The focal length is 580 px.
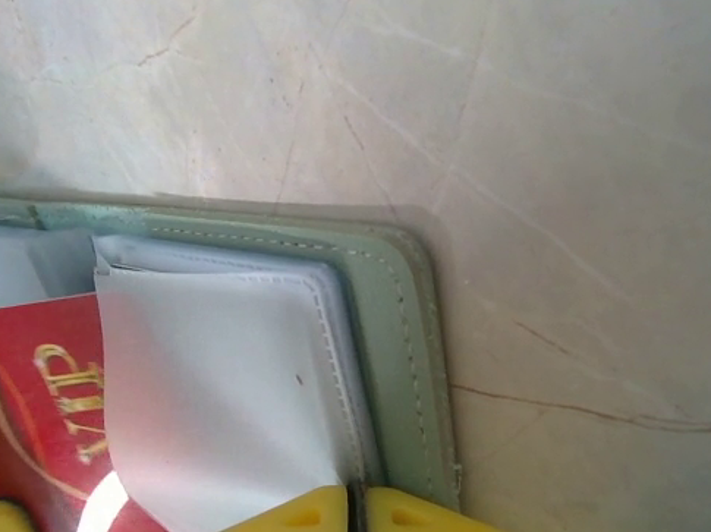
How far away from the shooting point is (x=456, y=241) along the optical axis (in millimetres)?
67

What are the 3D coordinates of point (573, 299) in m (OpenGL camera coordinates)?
(0.023, -0.004, -0.061)

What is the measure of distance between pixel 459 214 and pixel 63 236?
0.098m

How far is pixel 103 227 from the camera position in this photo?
0.390 ft

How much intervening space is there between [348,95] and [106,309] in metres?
0.068

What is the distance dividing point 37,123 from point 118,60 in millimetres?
39

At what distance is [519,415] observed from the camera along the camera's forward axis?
0.237ft

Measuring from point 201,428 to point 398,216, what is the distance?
5.9 cm

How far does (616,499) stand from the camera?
6.8 cm

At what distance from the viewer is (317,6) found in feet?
0.216

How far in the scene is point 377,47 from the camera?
6.3 centimetres

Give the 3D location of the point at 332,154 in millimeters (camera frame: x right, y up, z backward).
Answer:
(-3, 14, -74)

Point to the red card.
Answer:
(5, 386)

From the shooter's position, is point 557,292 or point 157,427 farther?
point 157,427

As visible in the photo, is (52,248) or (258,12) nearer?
(258,12)

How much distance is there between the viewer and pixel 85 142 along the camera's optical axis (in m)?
0.111

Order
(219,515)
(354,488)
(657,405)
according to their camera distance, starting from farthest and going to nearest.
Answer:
(219,515)
(354,488)
(657,405)

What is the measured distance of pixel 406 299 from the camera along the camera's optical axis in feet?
0.238
